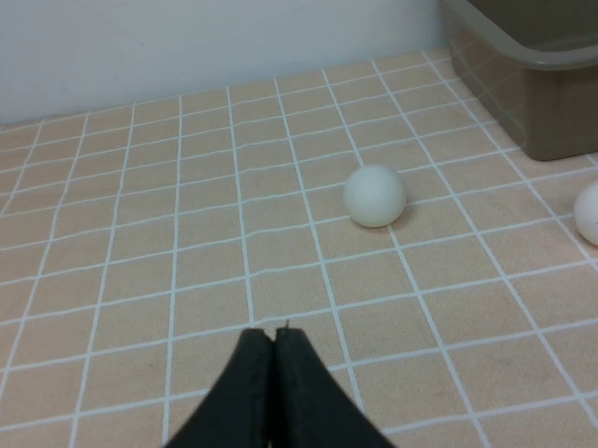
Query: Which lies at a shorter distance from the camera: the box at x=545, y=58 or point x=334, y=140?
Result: box at x=545, y=58
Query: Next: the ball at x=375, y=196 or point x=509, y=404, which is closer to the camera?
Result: point x=509, y=404
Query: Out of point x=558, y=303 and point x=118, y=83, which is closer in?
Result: point x=558, y=303
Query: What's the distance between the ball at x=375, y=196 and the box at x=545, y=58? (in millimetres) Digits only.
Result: 119
